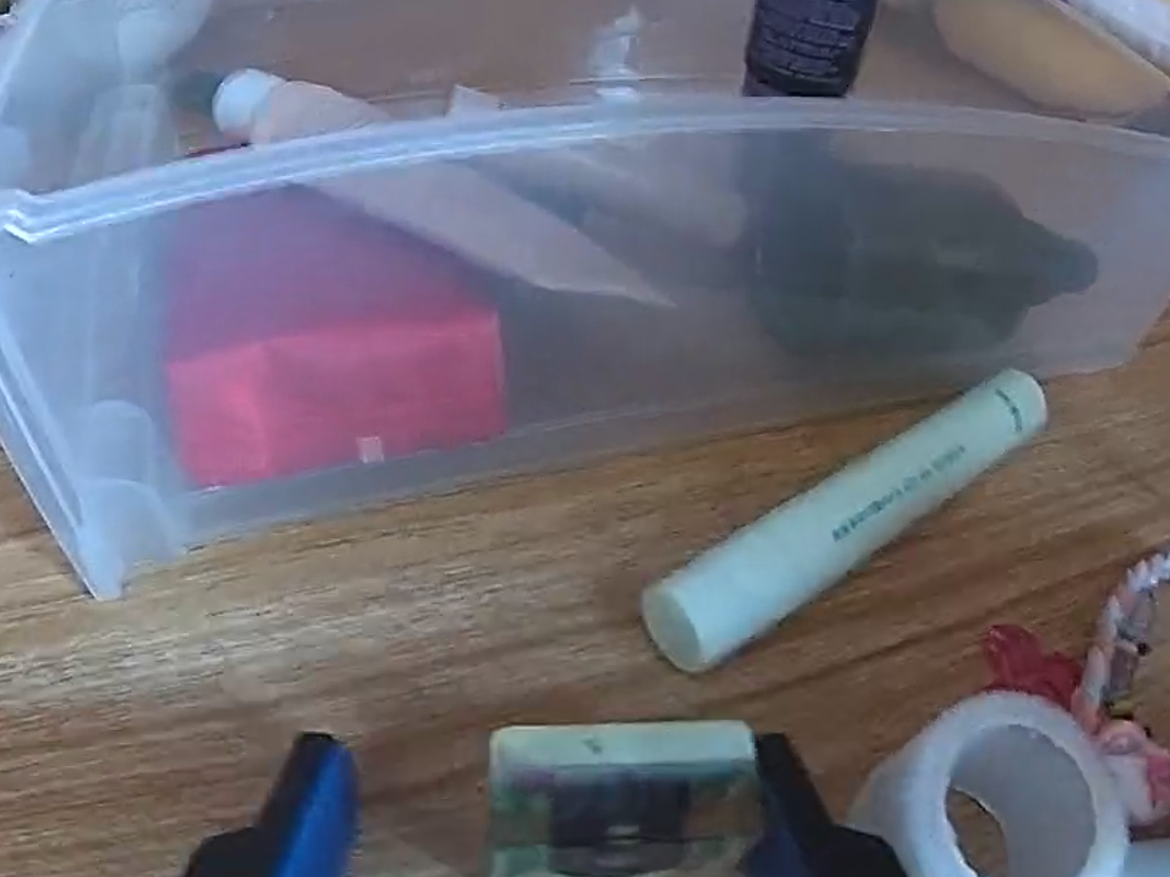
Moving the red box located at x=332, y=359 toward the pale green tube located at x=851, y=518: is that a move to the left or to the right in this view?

Right

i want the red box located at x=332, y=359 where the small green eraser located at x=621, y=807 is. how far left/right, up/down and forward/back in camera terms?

4.0 cm to the right, 5.9 cm down, 1.5 cm back

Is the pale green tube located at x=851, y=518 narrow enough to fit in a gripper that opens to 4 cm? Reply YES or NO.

YES

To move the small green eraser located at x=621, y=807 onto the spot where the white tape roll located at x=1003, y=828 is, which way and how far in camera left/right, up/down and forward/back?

6.5 cm to the right, 1.4 cm down, 1.8 cm forward

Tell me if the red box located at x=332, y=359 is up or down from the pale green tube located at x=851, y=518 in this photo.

Up

